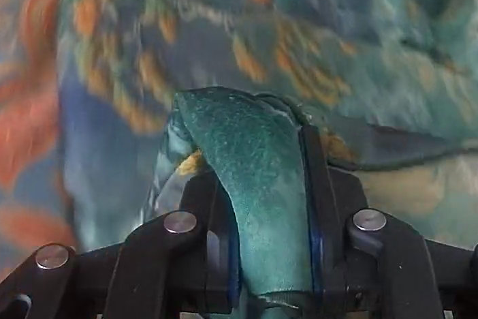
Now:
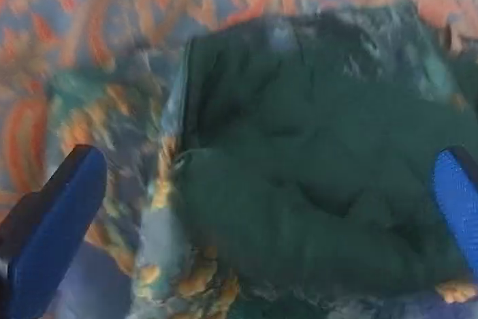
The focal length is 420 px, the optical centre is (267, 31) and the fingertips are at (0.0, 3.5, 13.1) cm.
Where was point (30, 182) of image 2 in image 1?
[45, 54]
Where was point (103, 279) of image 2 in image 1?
[107, 125]
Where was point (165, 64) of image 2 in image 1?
out of view
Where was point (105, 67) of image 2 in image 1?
out of view
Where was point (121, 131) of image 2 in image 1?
[123, 6]
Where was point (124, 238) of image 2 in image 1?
[127, 92]
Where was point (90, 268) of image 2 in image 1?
[95, 116]
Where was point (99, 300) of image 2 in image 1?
[104, 144]
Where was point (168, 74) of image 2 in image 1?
out of view
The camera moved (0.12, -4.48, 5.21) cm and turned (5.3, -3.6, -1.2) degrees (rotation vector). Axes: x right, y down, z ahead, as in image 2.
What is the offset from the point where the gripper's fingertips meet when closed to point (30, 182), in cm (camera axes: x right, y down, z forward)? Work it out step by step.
Match in image 1: (45, 54)
Lens distortion: too large to triangulate
Depth by eye ≈ 18.3 cm
Right of the camera ≈ -12.3 cm
Down from the camera ≈ 7.9 cm
Offset = (right, down, depth) - fingertips = (-12.3, 7.9, 18.3) - (0.0, 3.5, 13.1) = (-12.3, 4.4, 5.2) cm
Between the fingers? no
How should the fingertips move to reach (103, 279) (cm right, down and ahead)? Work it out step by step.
Match in image 1: (107, 125)
Lens distortion: too large to triangulate
Depth by eye ≈ 16.2 cm
Right of the camera ≈ -7.7 cm
Down from the camera ≈ 11.7 cm
Offset = (right, down, depth) - fingertips = (-7.7, 11.7, 16.2) - (0.0, 3.5, 13.1) = (-7.7, 8.2, 3.1) cm
Between the fingers? no
